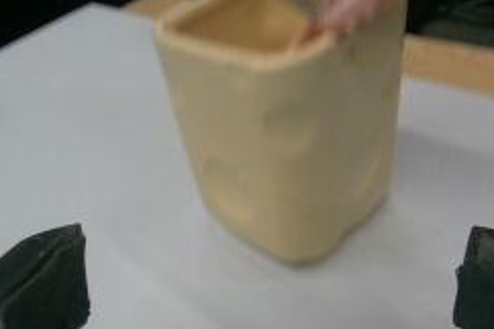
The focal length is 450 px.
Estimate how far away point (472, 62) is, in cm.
35.2
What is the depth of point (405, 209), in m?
0.23
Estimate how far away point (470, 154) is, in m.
0.25
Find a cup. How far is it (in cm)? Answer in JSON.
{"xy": [284, 113], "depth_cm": 15.4}
